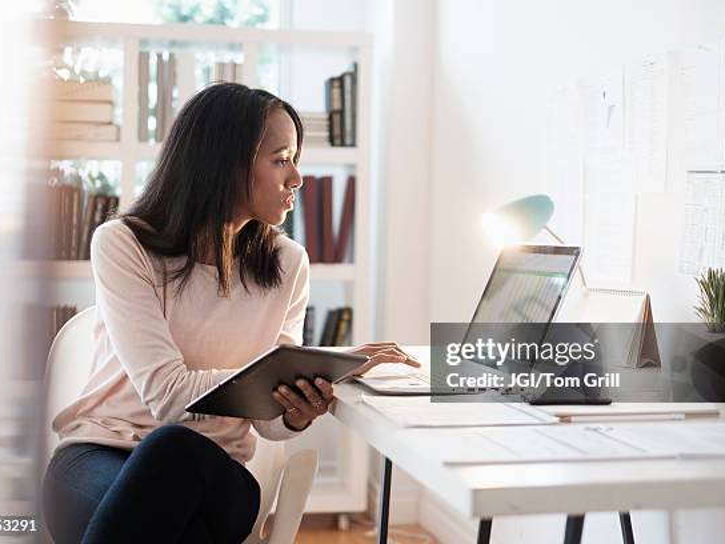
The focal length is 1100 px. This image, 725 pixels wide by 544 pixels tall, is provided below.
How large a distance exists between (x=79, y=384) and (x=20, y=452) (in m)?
0.34

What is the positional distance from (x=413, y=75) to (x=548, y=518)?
156 centimetres

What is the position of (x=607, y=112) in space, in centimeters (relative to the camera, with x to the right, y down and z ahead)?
(52, -34, 233)

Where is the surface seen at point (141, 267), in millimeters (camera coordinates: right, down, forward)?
(-405, -9, 2014)

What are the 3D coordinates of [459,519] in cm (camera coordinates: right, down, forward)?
(29, 73, 324)

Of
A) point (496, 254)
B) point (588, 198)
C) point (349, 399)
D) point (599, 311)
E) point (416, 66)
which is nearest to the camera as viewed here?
point (349, 399)

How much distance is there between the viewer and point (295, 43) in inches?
133

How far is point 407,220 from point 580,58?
119cm

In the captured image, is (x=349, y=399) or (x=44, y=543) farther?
(x=44, y=543)

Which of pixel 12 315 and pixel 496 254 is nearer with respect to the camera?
pixel 12 315

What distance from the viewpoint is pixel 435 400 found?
5.63 feet

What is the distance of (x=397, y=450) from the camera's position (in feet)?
4.50

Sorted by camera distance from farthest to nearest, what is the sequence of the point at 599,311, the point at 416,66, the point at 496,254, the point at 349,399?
the point at 416,66 > the point at 496,254 > the point at 599,311 > the point at 349,399

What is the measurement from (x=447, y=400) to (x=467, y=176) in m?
1.61

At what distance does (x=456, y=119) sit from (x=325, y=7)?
888mm

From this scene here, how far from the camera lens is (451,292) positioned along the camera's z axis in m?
3.35

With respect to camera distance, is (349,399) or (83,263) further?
(83,263)

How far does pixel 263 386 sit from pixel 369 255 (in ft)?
6.58

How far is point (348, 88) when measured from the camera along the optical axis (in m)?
3.45

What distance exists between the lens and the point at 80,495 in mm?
1791

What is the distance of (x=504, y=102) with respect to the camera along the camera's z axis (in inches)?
117

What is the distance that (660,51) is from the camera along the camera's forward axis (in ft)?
6.96

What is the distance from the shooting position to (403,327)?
3.60 m
